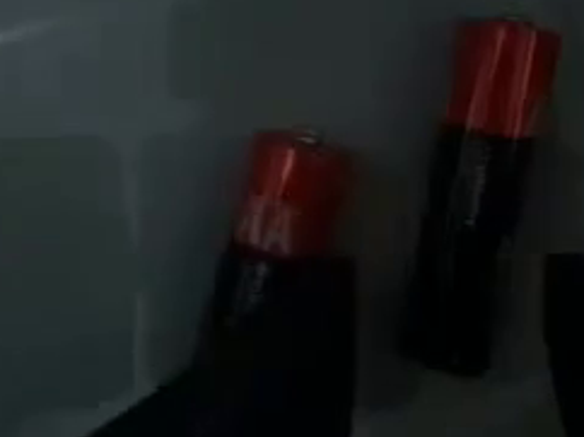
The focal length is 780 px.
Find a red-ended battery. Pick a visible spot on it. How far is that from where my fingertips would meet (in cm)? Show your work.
Where the fingertips would meet: pixel (451, 285), depth: about 10.9 cm
Red-ended battery: pixel (505, 49), depth: about 10.6 cm
Ahead = object depth - fingertip depth = 10.6 - 10.9 = -0.3 cm
Right of the fingertips: about 0.7 cm
Down from the fingertips: about -3.2 cm
Total distance = sqrt(ahead^2 + right^2 + down^2) = sqrt((-0.3)^2 + 0.7^2 + (-3.2)^2) = 3.3 cm
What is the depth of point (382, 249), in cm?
11.8
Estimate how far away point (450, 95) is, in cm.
11.1
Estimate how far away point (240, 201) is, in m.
0.111
